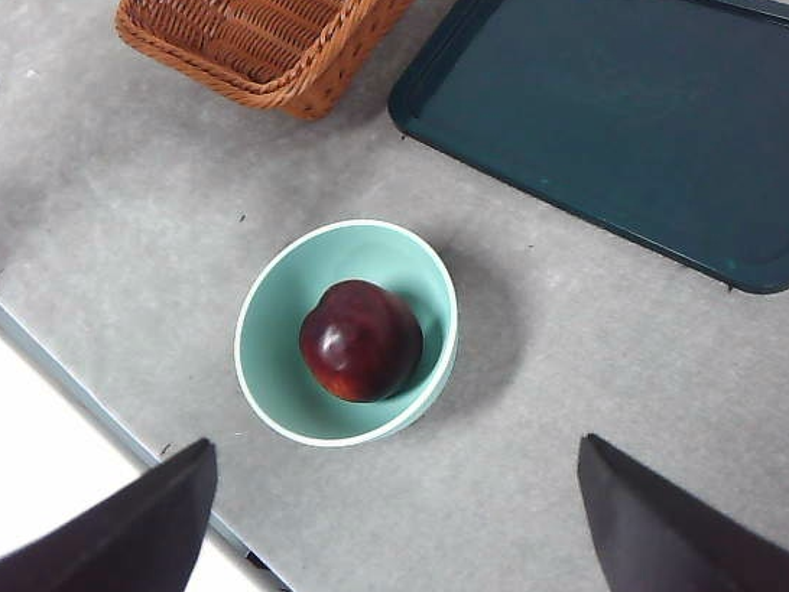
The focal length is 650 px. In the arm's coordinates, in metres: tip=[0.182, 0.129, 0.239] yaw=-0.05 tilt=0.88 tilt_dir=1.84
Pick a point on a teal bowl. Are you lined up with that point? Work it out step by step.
Teal bowl: at (272, 392)
Where the gripper would land, going straight down: (557, 558)
Error right in the image ≈ -0.124 m
Error up in the image ≈ 0.074 m
Image right, in the arm's axes = (cos(yaw), sin(yaw)) = (cos(-0.05), sin(-0.05)) = (0.999, -0.050)
Image up, in the arm's axes = (-sin(yaw), cos(yaw)) = (0.050, 0.999)
Move = error right · image right + error up · image up = -0.124 · (0.999, -0.050) + 0.074 · (0.050, 0.999) = (-0.120, 0.080) m
New position = tip + move = (0.182, 0.129) + (-0.120, 0.080) = (0.062, 0.209) m
Length of the move = √((-0.120)² + 0.080²) = 0.144 m
Lined up (within 0.02 m)? 0.144 ≥ 0.02, so no
